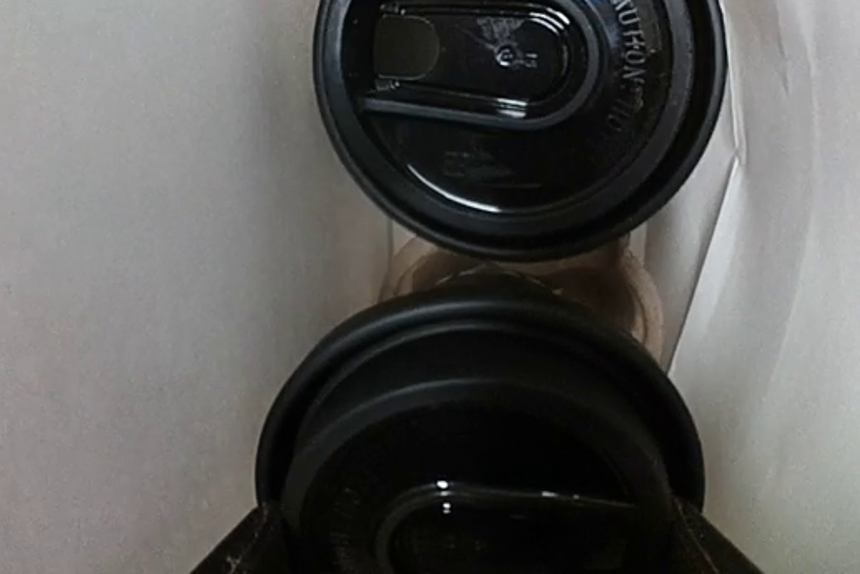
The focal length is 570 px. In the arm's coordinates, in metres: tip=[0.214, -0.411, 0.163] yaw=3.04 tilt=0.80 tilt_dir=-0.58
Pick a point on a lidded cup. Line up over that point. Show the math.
Lidded cup: pixel (481, 471)
Spot straight below the gripper: (472, 535)
Error right in the picture ≈ 0.005 m
Error up in the picture ≈ 0.018 m
Picture right, in the arm's axes = (cos(yaw), sin(yaw)) = (cos(3.04), sin(3.04)) = (-0.995, 0.101)
Picture up, in the arm's axes = (-sin(yaw), cos(yaw)) = (-0.101, -0.995)
Move = error right × picture right + error up × picture up = 0.005 × (-0.995, 0.101) + 0.018 × (-0.101, -0.995) = (-0.007, -0.017) m
Goal = tip + move = (0.214, -0.411) + (-0.007, -0.017) = (0.207, -0.428) m
Length of the move = √((-0.007)² + (-0.017)²) = 0.018 m
Lined up already (within 0.02 m)? 0.018 < 0.02, so yes
